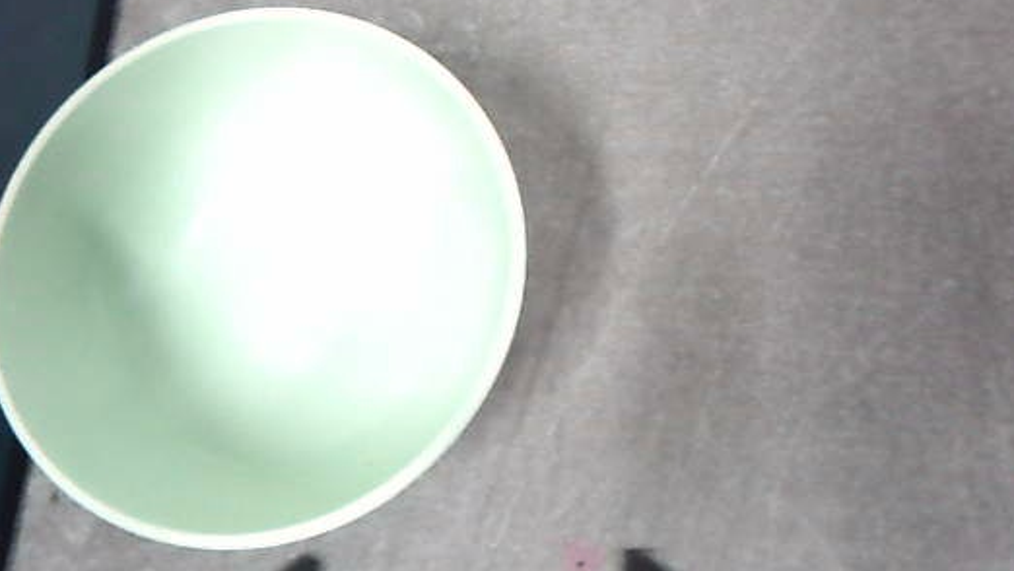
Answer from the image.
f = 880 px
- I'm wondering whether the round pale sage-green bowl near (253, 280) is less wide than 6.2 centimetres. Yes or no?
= No.
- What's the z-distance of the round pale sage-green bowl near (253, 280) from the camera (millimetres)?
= 276
